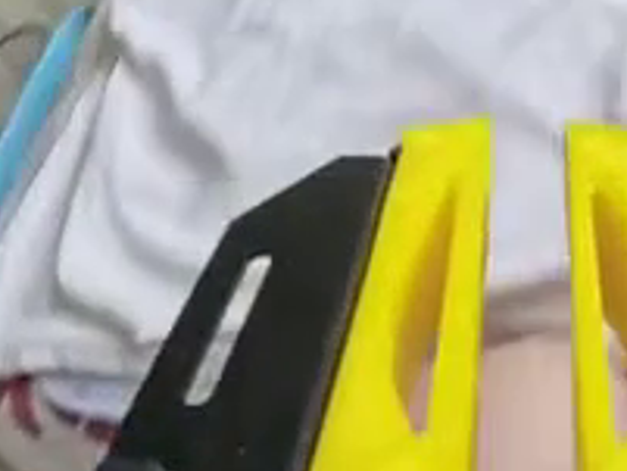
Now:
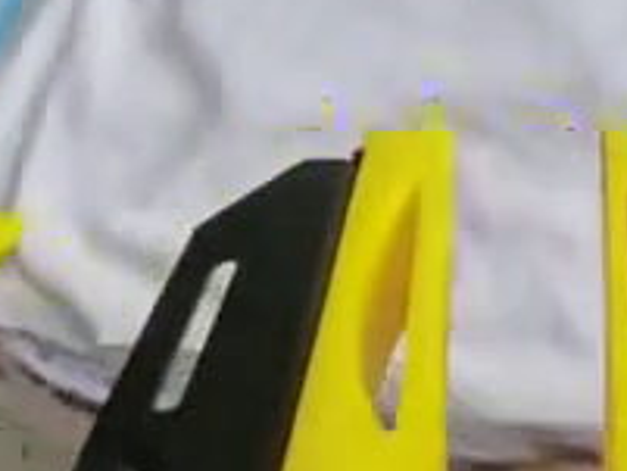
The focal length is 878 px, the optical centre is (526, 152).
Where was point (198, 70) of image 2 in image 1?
[201, 148]
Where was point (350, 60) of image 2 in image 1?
[312, 119]
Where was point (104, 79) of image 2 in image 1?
[124, 166]
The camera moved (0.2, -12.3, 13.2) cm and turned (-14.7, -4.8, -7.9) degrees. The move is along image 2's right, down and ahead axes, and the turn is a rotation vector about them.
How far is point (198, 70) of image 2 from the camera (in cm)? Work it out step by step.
Same point in image 1: (201, 148)
Lens distortion: too large to triangulate
Depth by eye ≈ 39.3 cm
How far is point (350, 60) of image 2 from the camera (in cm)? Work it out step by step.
Same point in image 1: (312, 119)
Lens distortion: small
Corrected for the turn = (312, 119) rotated by (14.7, 4.8, 7.9) degrees = (403, -136)
Shift in y = -136 - 60 = -196 px
Pixels from centre = -136 - 152 = -288 px
Depth = (focal length * move down - pixels from centre * move ahead) / shift = (878 * (-12.3) - (-288) * 13.2) / (-196) = (-10799.4 - (-3801.6)) / (-196) = -6997.8 / (-196) = 35.7 cm
